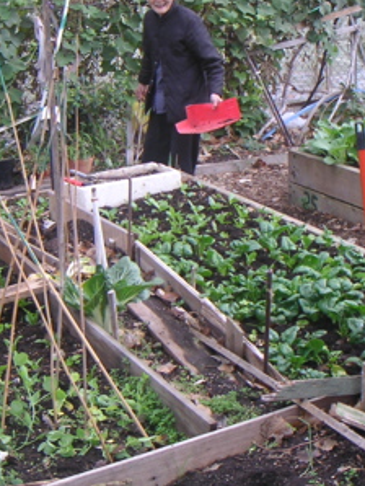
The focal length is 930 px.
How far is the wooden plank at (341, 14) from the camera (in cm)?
740.0
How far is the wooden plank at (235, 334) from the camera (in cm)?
364.5
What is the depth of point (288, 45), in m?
7.385
